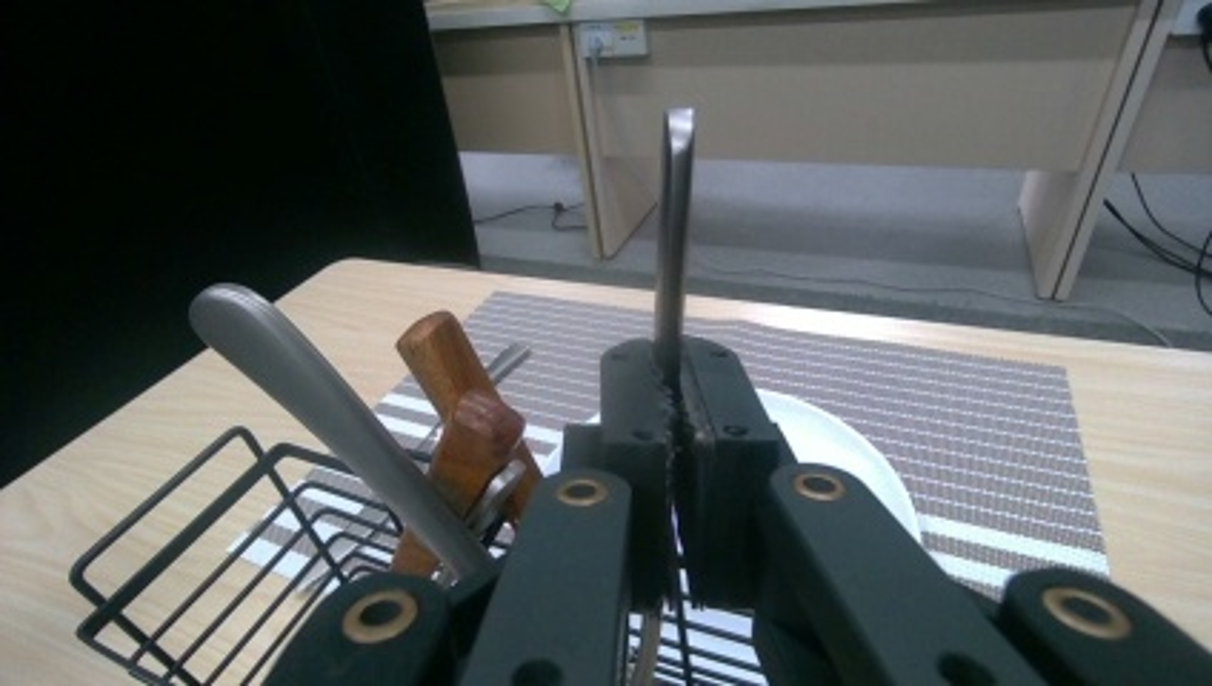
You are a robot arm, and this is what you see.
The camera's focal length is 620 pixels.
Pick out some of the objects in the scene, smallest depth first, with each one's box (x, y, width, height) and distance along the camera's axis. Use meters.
1. gray handled utensil: [189, 283, 303, 294]; 0.126 m
2. brown wooden handle utensil: [392, 312, 151, 263]; 0.134 m
3. gray woven placemat: [374, 292, 735, 305]; 0.352 m
4. white plate: [543, 389, 377, 154]; 0.362 m
5. black wire basket: [69, 426, 694, 257]; 0.385 m
6. white power outlet: [577, 20, 72, 37]; 1.528 m

